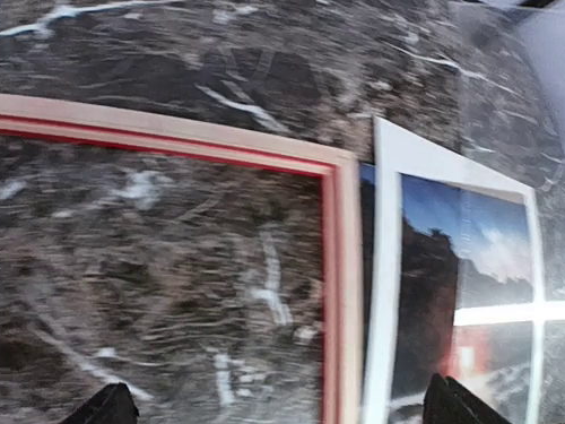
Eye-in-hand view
What is the depth separation between pixel <32, 295> and pixel <185, 274>, the farther of the two? (Unit: centimeters) Return JSON. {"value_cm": 4.8}
Pixel <474, 104> is further than pixel <31, 356> by how much? (Unit: centimeters) Return JSON. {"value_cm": 25.7}
Please report the distance between the lens and pixel <366, 253>. (Unit: centimeters) Return JSON. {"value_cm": 32.3}
Give me the depth of pixel <246, 178>. (Unit: centimeters) Return JSON. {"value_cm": 28.8}
How far off is pixel <67, 135> from whoever took this picture? (Unit: centimeters) Return JSON. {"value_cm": 23.3}
Estimate the real-world distance between pixel <246, 178> and pixel <366, 253>. (Unit: centimeters) Return JSON. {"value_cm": 12.0}
How much is the distance from pixel <32, 295> to pixel <67, 135>? (Unit: centimeters) Return JSON. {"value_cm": 11.0}
